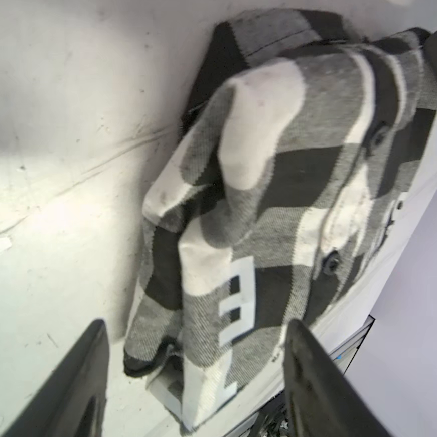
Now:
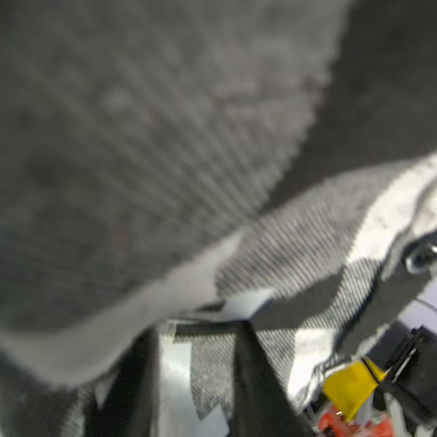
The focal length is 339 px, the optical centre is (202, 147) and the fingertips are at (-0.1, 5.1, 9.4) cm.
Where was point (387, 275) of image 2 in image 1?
[316, 277]
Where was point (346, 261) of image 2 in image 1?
[292, 263]
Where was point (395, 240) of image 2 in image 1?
[316, 255]
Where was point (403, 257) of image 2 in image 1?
[322, 266]
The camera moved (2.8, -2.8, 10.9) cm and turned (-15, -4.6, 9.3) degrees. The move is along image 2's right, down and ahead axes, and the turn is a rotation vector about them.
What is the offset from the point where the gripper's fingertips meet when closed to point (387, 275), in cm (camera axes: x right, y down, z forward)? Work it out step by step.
In image 1: (316, 277)
Lens distortion: small
Without the rotation = (316, 277) rotated by (15, 4.6, -9.3) degrees = (352, 164)
Parallax in y = 164 - 275 = -111 px
Pixels from centre = 164 - 147 = 17 px
Depth = (focal length · move down - pixels from centre · move ahead) / parallax = (339 · (-2.8) - 17 · 10.9) / (-111) = (-949.2 - 185.3) / (-111) = -1134.5 / (-111) = 10.2 cm
Right of the camera ≈ 5.6 cm
Down from the camera ≈ 3.6 cm
From the fingertips = (right, down, depth) - fingertips = (5.6, 3.6, 10.2) - (-0.1, 5.1, 9.4) = (5.7, -1.5, 0.8) cm
If I closed now, would that point be between the fingertips? no
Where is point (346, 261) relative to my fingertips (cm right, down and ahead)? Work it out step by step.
In image 1: (292, 263)
Lens distortion: small
Without the rotation = (292, 263) rotated by (15, 4.6, -9.3) degrees = (327, 155)
Parallax in y = 155 - 261 = -106 px
Pixels from centre = 155 - 147 = 8 px
Depth = (focal length · move down - pixels from centre · move ahead) / parallax = (339 · (-2.8) - 8 · 10.9) / (-106) = (-949.2 - 87.2) / (-106) = -1036.4 / (-106) = 9.8 cm
Right of the camera ≈ 4.2 cm
Down from the camera ≈ 3.1 cm
From the fingertips = (right, down, depth) - fingertips = (4.2, 3.1, 9.8) - (-0.1, 5.1, 9.4) = (4.3, -2.0, 0.4) cm
If I closed now, would that point be between the fingertips? maybe
